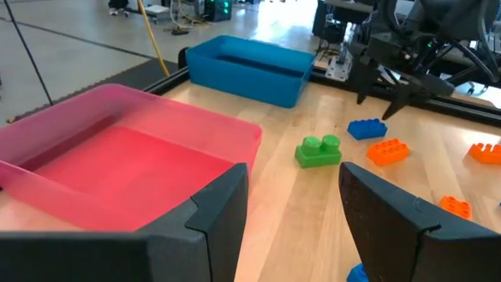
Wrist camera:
Prompt: Which lies at a smaller distance from the gripper's fingertips, the small green studded brick @ (318, 153) or the orange block @ (388, 152)? Return JSON.
Response: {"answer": "small green studded brick"}

Prompt: is the orange brick @ (461, 205) too far away for the fingertips if they can only reach 30 in? Return JSON.
Response: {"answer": false}

